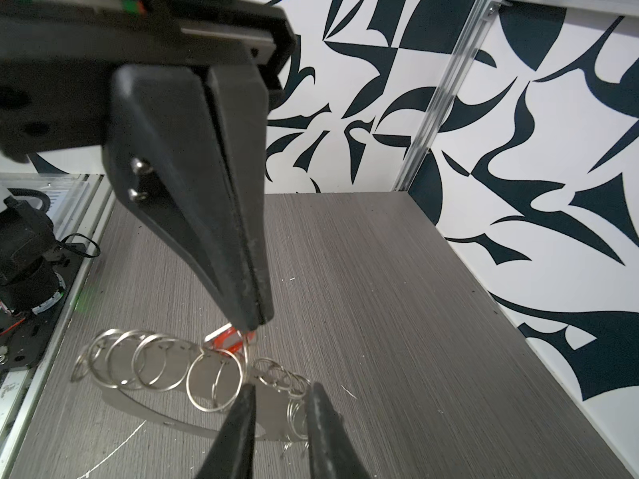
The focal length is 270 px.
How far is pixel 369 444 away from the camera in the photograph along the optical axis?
1.083 feet

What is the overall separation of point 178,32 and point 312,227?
20.10 inches

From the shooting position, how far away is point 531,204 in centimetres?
52.7

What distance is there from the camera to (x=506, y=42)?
55.9cm

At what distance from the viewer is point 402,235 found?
0.627m

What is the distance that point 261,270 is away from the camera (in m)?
0.090

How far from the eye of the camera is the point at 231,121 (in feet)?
0.258

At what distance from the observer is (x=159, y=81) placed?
6.4 cm

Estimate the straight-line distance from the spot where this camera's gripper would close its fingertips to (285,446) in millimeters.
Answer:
272

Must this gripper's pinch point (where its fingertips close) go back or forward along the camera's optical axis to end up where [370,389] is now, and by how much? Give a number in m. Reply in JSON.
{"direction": "forward", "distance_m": 0.283}

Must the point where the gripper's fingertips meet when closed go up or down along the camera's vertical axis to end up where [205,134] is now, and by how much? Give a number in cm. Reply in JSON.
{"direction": "up", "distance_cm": 8.0}

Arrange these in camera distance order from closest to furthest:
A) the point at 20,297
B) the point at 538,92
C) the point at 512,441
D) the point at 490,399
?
1. the point at 20,297
2. the point at 512,441
3. the point at 490,399
4. the point at 538,92

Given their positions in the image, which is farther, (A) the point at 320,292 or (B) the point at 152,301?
(A) the point at 320,292

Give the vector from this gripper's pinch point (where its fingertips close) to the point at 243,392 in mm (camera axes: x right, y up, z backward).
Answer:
(-11, 5, 9)

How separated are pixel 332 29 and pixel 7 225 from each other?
0.583 metres

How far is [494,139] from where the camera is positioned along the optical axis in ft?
1.915

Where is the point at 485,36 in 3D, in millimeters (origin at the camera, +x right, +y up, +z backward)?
(326, 383, -595)

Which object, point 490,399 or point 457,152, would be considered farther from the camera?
point 457,152

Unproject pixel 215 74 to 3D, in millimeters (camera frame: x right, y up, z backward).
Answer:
(-31, 45, -75)

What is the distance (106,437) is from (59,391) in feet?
0.273

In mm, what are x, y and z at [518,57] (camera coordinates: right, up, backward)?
(352, 308, -542)

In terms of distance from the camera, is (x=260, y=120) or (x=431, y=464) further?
(x=431, y=464)

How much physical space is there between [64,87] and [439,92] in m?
0.753

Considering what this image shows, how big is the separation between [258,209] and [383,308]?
425mm

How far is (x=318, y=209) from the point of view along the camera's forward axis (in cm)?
62.7

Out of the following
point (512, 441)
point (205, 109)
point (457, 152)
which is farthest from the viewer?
point (457, 152)

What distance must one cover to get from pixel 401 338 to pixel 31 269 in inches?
20.71
